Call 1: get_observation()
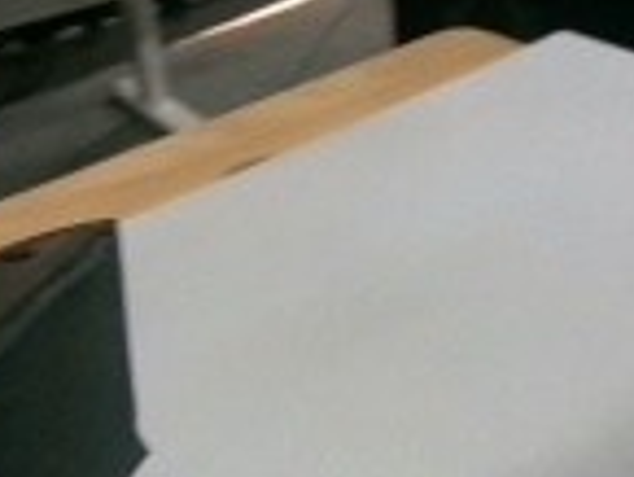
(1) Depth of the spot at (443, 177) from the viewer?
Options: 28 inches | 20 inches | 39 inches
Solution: 20 inches
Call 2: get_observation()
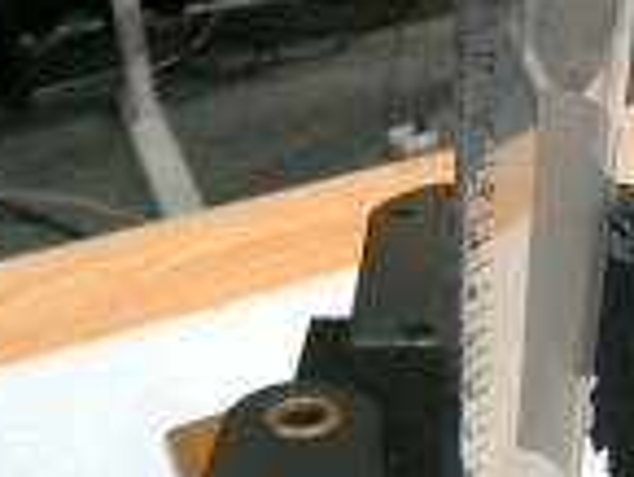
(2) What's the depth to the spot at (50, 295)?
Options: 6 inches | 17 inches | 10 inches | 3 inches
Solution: 17 inches
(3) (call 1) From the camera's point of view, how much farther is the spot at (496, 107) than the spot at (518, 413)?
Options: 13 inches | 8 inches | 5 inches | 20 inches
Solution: 8 inches
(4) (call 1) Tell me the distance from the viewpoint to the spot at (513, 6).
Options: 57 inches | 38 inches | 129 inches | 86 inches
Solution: 57 inches
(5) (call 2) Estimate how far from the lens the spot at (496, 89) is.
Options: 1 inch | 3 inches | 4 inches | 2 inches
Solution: 3 inches
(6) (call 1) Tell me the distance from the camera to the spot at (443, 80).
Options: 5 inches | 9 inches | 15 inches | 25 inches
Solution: 25 inches
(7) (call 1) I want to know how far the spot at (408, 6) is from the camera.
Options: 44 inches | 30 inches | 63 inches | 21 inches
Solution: 63 inches
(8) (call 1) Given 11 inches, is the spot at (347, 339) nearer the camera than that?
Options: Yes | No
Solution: No
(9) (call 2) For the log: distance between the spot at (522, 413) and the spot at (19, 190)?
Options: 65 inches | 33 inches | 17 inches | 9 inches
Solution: 65 inches
